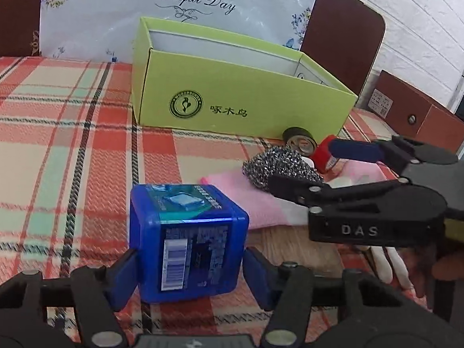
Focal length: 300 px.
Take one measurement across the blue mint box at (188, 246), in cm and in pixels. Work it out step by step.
True size ~ 6.0 cm
Edges: (188, 184), (188, 299)
Size in pixels = 299 - 184 = 115 px
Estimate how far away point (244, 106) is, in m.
0.320
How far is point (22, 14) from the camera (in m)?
0.375
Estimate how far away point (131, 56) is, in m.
0.473
